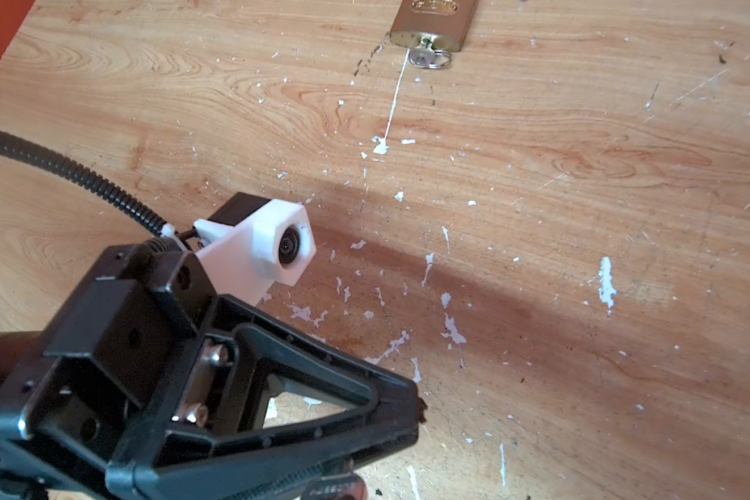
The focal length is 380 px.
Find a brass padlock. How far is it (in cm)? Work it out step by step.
Location: (433, 18)
Endpoints: (398, 11), (466, 34)
Size in pixels = √((466 - 398)² + (34 - 11)²) = 72 px
True size ≈ 5.8 cm
Depth = focal length · true size / size in pixels = 380 · 5.8 / 72 = 30.6 cm
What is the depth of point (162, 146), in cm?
37.0
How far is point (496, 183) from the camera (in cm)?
26.0
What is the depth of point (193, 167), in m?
0.35
